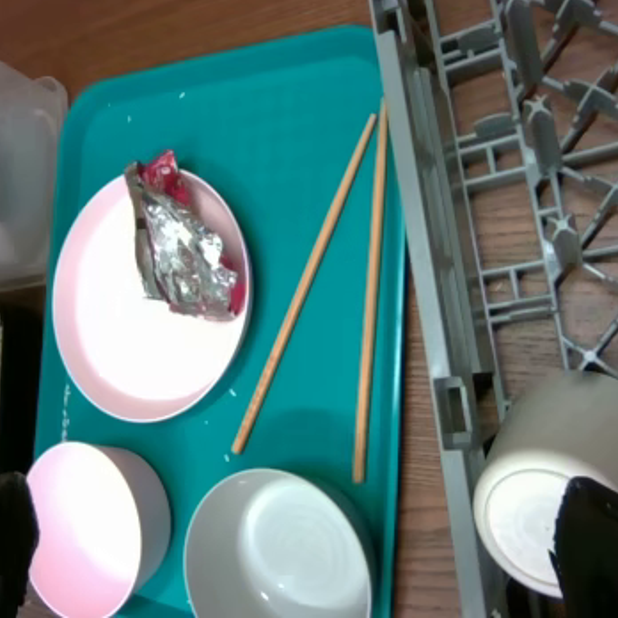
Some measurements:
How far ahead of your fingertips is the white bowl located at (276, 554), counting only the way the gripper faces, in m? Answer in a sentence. Only counting the approach direction, the white bowl located at (276, 554) is forward of the fingertip plane by 0.193 m.
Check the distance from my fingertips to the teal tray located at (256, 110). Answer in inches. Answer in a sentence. The distance separating the teal tray located at (256, 110) from the fingertips is 14.1 in.
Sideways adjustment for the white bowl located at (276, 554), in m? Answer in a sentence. Centering the tool tip on the white bowl located at (276, 554) calls for a sideways translation of 0.012 m to the left.
